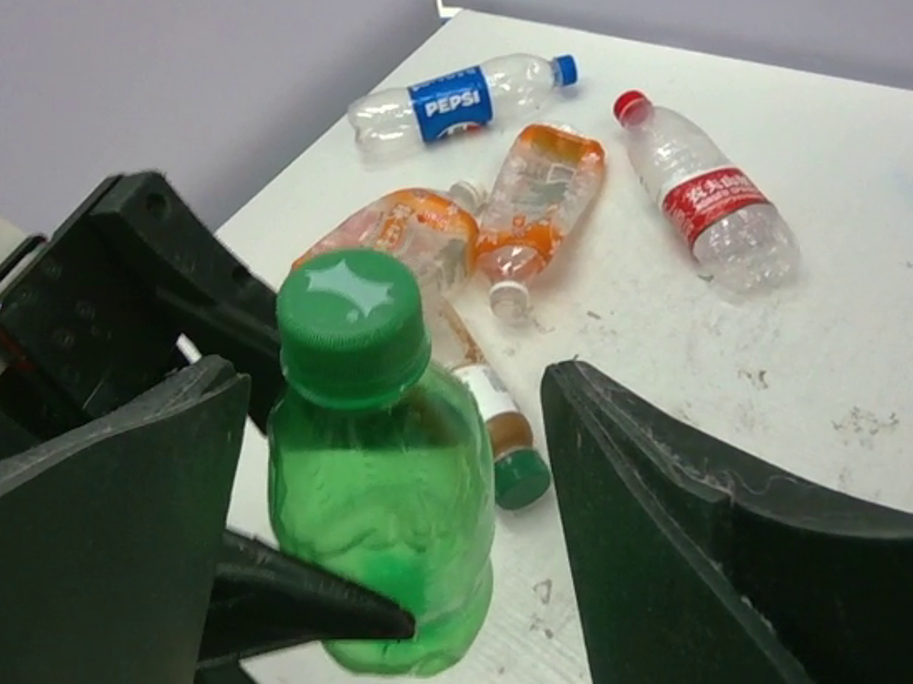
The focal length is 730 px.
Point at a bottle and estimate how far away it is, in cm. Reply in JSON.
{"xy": [379, 443], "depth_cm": 15.8}
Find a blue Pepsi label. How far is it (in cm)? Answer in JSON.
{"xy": [454, 97], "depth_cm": 71.6}
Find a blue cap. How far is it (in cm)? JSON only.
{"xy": [565, 67], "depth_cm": 72.9}
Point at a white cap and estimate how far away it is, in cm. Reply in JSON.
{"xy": [507, 292], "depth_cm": 55.1}
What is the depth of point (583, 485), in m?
0.118
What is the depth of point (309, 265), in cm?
15.2
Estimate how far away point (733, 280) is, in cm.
54.3
